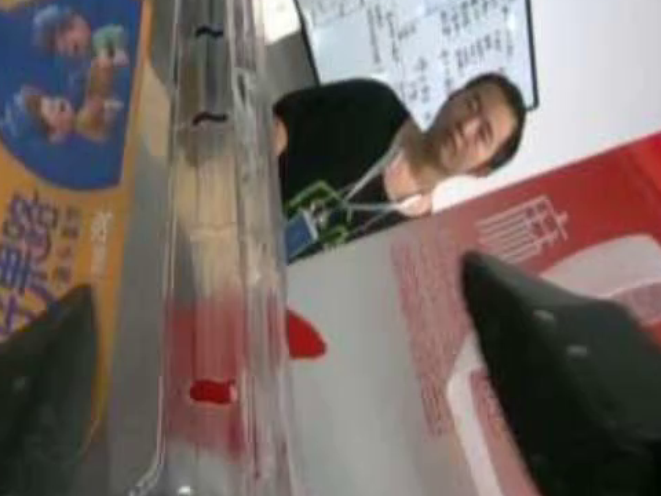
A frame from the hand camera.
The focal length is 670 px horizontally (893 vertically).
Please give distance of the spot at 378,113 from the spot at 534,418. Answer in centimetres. ~187.2 centimetres.
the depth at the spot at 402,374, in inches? ~12.9 inches.
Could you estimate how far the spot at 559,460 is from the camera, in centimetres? ~10.9 centimetres.
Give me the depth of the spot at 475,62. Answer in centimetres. ~294.8 centimetres.
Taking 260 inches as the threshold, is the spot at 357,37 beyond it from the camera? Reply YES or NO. NO.
